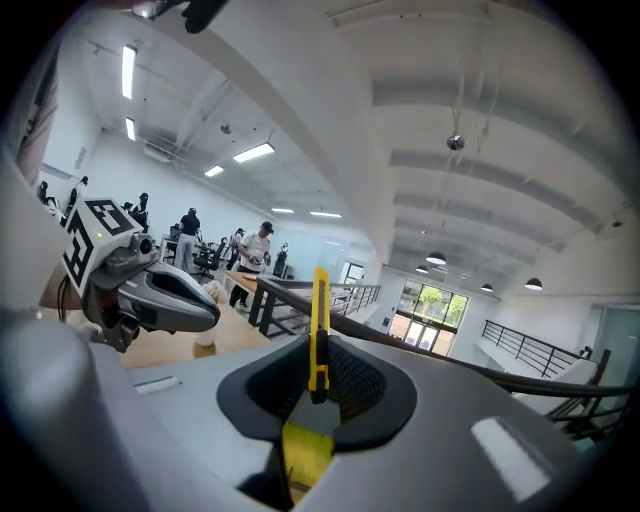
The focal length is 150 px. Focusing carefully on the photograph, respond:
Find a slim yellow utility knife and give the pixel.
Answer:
[318, 321]

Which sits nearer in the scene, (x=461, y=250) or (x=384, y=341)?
(x=384, y=341)

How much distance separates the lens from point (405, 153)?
8.045 ft

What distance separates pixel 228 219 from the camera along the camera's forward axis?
17.916 feet

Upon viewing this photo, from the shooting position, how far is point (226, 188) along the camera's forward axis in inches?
192.40

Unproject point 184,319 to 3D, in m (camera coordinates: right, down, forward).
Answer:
(-0.133, 0.059, 0.113)

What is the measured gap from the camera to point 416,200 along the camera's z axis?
12.157 ft

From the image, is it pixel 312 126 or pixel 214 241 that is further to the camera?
pixel 214 241

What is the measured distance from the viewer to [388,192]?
3597mm

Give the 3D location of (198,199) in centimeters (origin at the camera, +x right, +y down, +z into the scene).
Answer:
(-434.7, -215.0, 433.6)

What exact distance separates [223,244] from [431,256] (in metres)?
5.11

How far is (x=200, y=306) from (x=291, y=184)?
580.5 cm

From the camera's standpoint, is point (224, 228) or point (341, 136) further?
point (224, 228)

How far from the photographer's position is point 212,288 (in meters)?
0.54

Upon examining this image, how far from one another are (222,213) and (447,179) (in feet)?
23.41

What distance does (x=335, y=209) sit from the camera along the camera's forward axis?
588.6 cm

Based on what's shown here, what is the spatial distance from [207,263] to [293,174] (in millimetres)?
3576

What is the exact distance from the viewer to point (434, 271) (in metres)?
5.73
